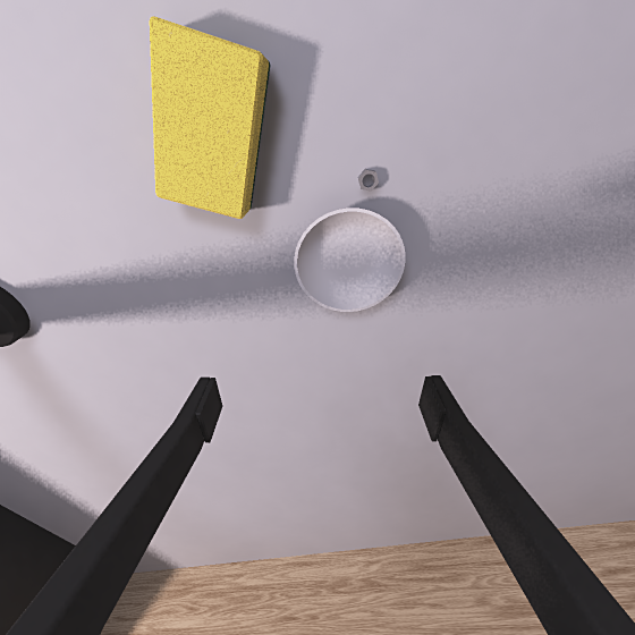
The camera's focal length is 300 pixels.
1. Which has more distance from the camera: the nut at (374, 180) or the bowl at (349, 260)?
The bowl.
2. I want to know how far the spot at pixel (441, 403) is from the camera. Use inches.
4.0 inches.
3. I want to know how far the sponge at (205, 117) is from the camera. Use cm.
21.9 centimetres.
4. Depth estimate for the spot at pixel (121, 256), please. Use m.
0.318 metres.
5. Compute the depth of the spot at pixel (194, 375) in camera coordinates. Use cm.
41.2 centimetres.
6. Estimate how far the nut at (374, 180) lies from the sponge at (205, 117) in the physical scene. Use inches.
5.6 inches.
